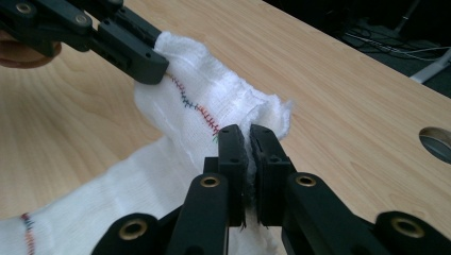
the cloth seen at [213, 101] or the point at [345, 108] in front	cloth seen at [213, 101]
sensor-to-point at [105, 79] distance (cm)	27.7
less depth (the point at [369, 16] vs the point at [78, 163])	point at [78, 163]
3D dist the point at [284, 40] to the cloth seen at [213, 101] (cm)	28.6
the point at [432, 211] distance from lens (cm)	19.3
